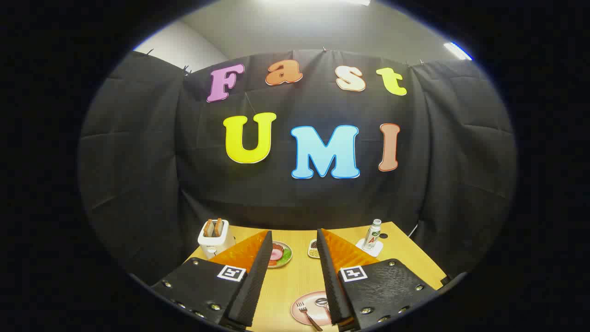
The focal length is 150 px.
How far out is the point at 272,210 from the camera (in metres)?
0.833

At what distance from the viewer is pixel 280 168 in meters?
0.777

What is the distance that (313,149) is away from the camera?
2.472 ft

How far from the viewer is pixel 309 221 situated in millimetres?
851

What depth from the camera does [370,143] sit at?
29.47 inches

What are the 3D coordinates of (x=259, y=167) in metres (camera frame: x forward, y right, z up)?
(0.776, -0.208, 0.027)

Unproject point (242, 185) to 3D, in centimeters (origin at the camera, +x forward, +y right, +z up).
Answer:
(79.7, -31.2, -8.3)

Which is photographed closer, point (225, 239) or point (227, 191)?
point (225, 239)

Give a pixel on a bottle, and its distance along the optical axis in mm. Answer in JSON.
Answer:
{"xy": [372, 235], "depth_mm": 589}

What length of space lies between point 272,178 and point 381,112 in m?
0.750

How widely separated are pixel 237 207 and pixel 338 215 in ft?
1.990

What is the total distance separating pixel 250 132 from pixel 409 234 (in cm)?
133.0

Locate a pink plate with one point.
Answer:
[302, 314]

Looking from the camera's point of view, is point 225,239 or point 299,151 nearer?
point 225,239

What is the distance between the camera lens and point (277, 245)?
0.670 metres

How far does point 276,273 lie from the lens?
49.0 cm

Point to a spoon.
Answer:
(321, 304)

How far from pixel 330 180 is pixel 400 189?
1.585 feet

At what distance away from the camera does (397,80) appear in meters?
0.654

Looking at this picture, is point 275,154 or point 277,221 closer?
point 275,154

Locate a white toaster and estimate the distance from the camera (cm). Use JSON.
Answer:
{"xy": [214, 241], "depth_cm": 43.5}
